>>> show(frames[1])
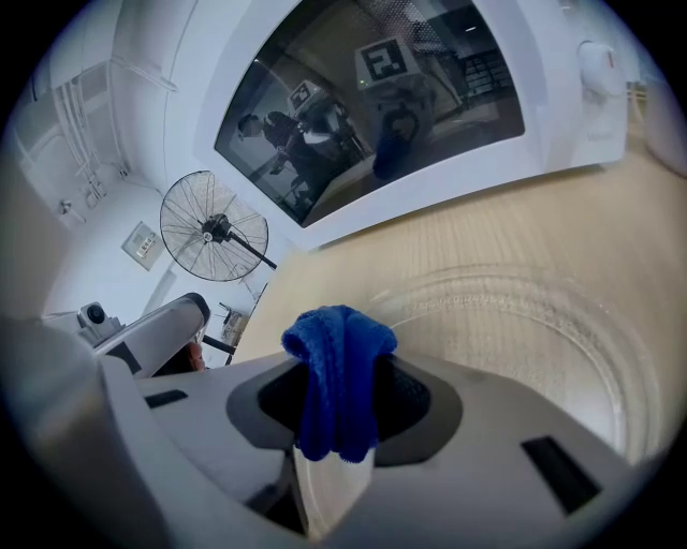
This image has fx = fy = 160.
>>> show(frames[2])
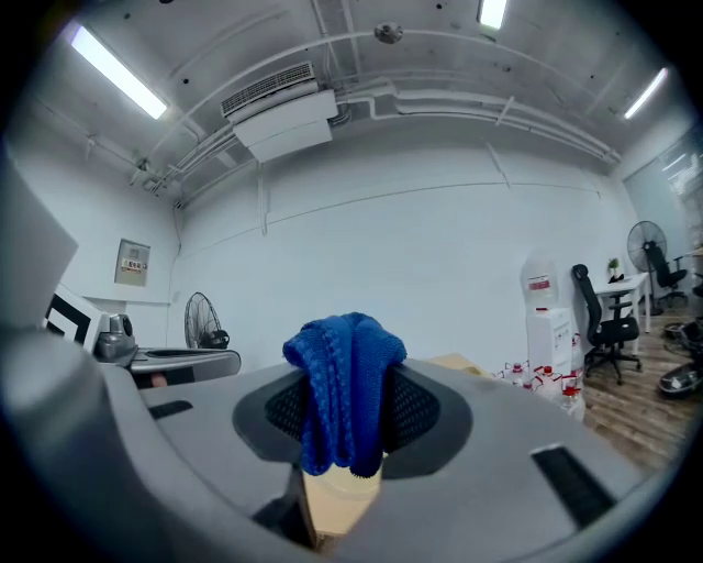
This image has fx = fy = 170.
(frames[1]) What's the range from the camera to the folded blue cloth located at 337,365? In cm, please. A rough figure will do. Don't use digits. nine centimetres
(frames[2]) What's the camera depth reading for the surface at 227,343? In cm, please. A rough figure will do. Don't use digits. one hundred seventeen centimetres
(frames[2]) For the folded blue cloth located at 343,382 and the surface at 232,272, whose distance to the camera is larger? the surface at 232,272
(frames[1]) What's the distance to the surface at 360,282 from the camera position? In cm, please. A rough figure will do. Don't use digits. seventeen centimetres
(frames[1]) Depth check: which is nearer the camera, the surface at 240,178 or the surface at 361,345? the surface at 361,345
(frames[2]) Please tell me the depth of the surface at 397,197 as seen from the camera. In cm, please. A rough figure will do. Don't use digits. one hundred forty-seven centimetres
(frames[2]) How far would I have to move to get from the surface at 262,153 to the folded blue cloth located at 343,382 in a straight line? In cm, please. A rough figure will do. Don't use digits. two hundred thirty-four centimetres
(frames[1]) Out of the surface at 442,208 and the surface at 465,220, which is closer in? the surface at 465,220
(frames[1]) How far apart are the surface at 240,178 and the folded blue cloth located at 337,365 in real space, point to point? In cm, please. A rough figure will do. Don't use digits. twenty-four centimetres
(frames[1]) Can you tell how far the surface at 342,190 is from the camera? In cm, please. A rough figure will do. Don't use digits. seventeen centimetres
